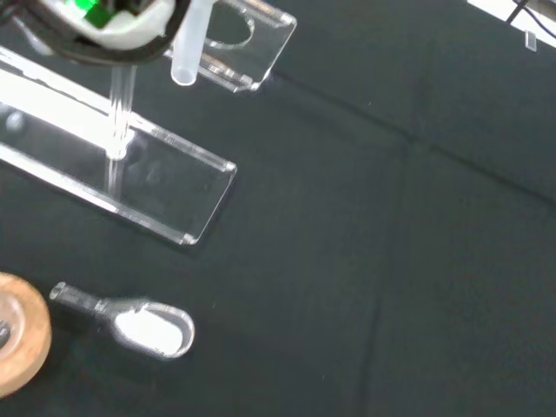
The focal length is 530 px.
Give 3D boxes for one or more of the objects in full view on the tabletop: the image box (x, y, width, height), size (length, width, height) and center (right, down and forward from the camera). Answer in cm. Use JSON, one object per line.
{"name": "clear plastic spoon", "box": [50, 282, 145, 78], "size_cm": [10.5, 3.2, 2.4], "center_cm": [-11.4, 8.2, 38.8]}

